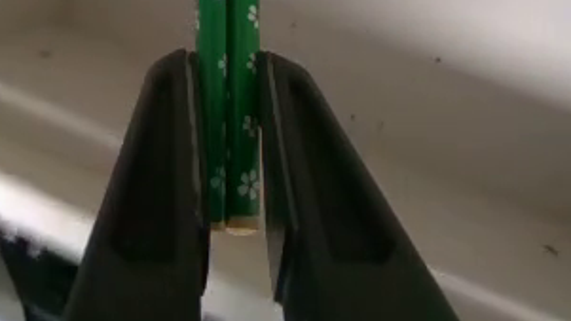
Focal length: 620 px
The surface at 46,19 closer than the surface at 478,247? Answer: nope
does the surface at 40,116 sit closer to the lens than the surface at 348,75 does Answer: yep
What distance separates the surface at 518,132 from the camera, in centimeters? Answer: 37.1
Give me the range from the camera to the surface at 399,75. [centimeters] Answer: 36.9
